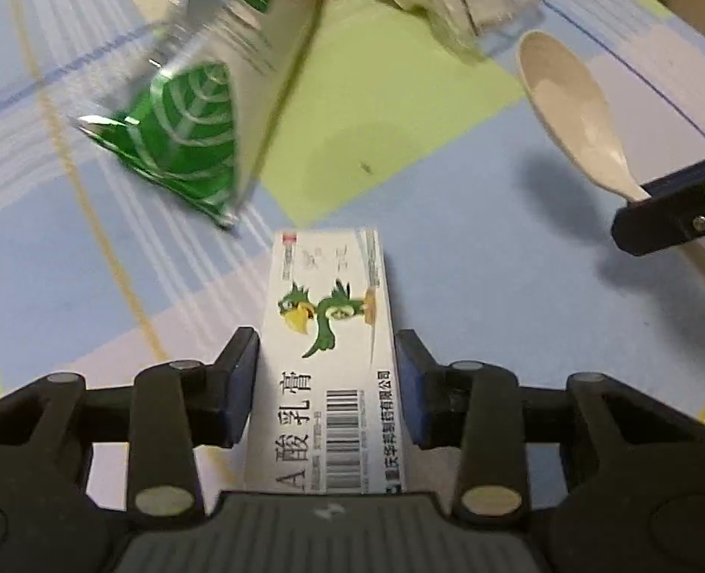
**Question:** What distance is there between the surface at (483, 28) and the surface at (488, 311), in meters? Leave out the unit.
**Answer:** 0.164

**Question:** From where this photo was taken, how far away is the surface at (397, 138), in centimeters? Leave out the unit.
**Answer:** 25.8

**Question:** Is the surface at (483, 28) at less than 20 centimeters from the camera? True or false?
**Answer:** false

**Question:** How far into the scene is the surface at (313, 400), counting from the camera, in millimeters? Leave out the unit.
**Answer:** 143

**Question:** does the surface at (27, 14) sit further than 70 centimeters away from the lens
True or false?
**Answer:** false

